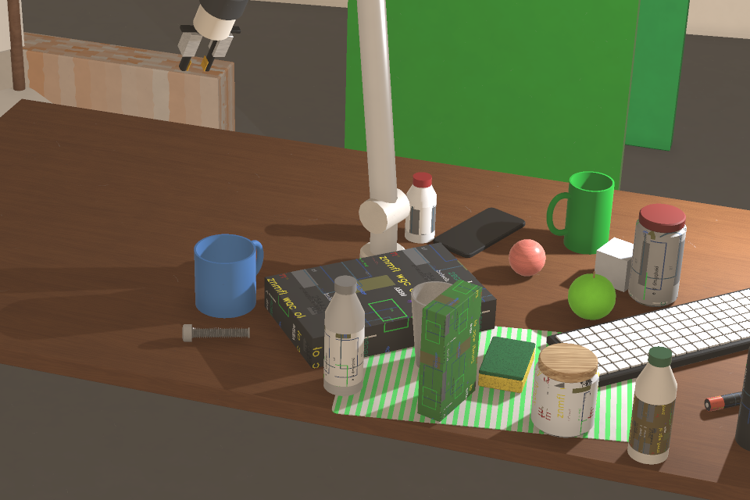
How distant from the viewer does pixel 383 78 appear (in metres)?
2.554

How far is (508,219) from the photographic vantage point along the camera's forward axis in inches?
112.34

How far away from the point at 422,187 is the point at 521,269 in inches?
8.26

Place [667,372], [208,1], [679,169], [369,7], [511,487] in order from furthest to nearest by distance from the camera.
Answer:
[679,169]
[511,487]
[208,1]
[369,7]
[667,372]

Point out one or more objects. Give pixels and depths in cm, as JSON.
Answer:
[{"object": "jar", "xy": [565, 390], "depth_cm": 228.7}]

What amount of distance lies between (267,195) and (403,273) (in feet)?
1.345

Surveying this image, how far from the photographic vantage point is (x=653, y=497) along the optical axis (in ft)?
11.461

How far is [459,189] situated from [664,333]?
0.547 meters

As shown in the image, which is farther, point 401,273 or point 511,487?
point 511,487

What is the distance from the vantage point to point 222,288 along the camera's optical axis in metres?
2.549

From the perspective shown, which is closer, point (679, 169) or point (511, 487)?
point (511, 487)

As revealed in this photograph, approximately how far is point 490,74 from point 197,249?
176.7 cm

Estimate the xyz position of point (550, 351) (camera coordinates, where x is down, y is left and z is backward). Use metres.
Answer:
(0.134, -0.233, -2.326)

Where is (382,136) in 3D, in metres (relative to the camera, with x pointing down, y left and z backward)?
(-0.168, -0.011, -2.590)

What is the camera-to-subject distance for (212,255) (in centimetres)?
261.5

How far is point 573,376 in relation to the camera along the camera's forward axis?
89.75 inches

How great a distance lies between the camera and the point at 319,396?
2.401m

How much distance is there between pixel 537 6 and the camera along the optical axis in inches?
161.15
